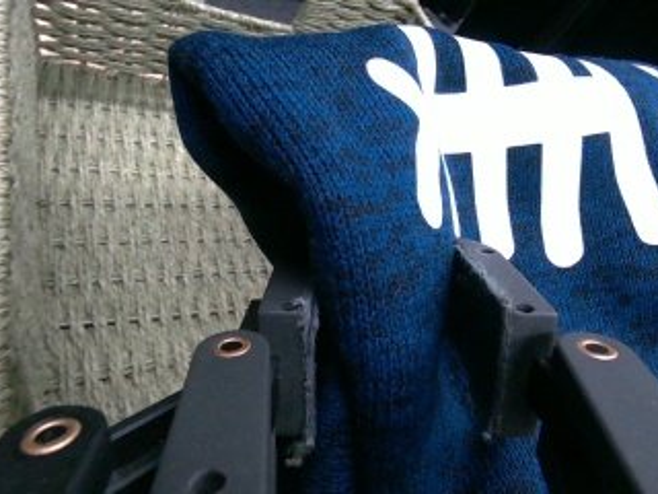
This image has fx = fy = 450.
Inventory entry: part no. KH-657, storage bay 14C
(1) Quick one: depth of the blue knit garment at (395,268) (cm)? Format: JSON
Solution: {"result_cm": 8}
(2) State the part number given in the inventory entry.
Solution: KH-657
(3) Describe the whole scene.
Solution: A dark gripper has its two jaws on either side of a fold in a blue knit fabric with a white printed design. Behind it on the left is a woven, greenish-beige basket, and the top right of the background is dark.
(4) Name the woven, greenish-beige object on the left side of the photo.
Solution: A woven basket
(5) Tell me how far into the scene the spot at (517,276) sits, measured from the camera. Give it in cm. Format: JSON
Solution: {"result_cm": 8}
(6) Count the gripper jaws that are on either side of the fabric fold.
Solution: There are two gripper jaws.
